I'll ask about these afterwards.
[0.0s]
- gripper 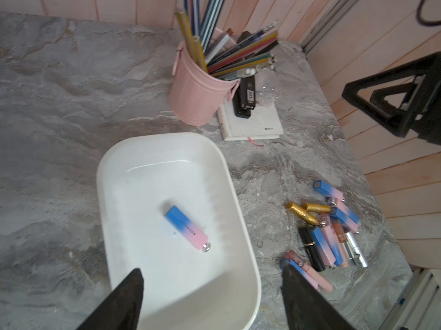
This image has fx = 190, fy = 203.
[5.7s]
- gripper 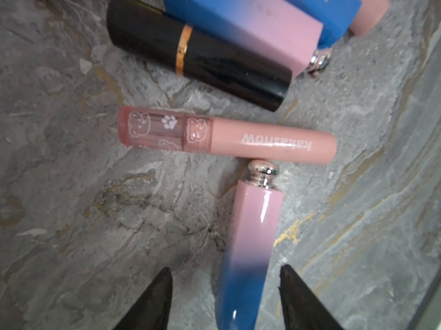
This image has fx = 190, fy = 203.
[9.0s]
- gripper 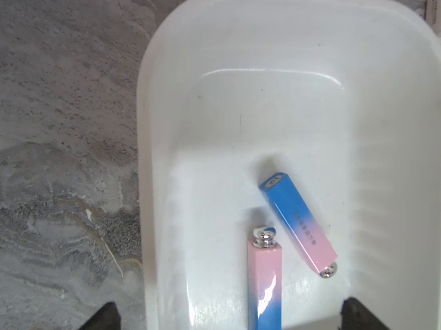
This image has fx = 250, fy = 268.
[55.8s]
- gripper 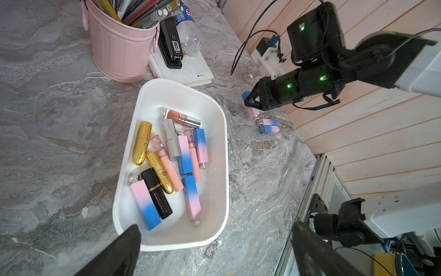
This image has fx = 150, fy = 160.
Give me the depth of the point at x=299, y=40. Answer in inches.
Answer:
10.0
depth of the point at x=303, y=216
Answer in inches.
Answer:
17.8
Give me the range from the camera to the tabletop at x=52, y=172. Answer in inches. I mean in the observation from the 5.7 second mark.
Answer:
3.6
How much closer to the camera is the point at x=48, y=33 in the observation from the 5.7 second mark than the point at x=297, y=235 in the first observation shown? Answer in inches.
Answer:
11.3
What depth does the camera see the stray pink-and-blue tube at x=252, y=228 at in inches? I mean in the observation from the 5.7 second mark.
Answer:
3.4
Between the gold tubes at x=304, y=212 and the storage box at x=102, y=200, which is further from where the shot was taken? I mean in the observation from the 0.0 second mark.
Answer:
gold tubes
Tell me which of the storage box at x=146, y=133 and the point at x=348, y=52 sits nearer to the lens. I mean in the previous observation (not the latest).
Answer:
storage box at x=146, y=133
